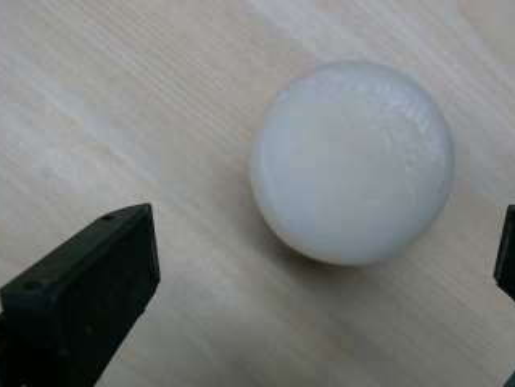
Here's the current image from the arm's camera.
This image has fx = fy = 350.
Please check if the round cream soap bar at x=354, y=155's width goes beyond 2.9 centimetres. Yes.
